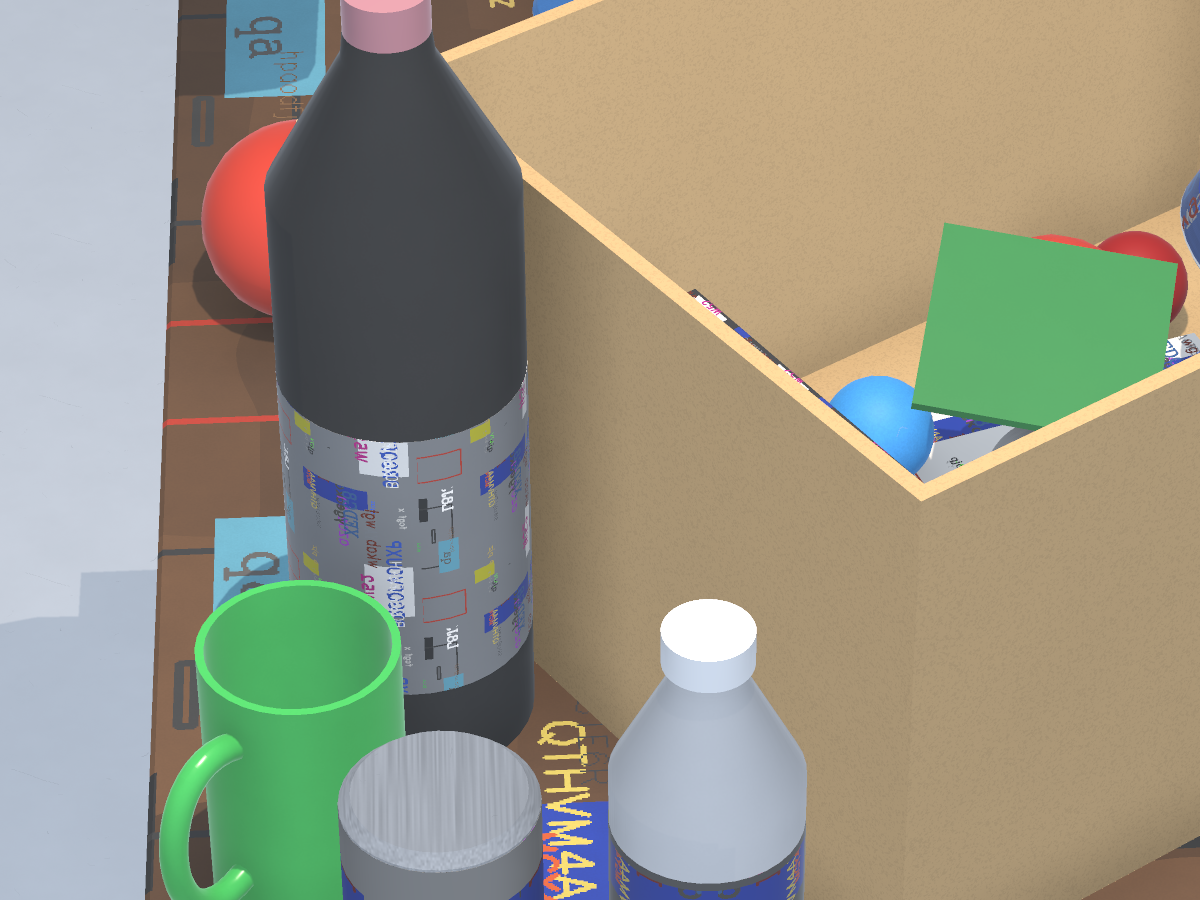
Pick the farther one: the tile at x=1037, y=327 or the bottle at x=707, y=774.
Answer:
tile
Compute the depth of the mug at x=282, y=752 in camera coordinates. Measure in m. Leave out the unit.
Answer:
1.55
What's the camera depth reading for the spot at pixel x=509, y=634 (m)? Leave out the unit.
Answer:
1.66
depth of the spot at pixel x=227, y=522
Measure in m. Leave out the unit.
Answer:
1.79
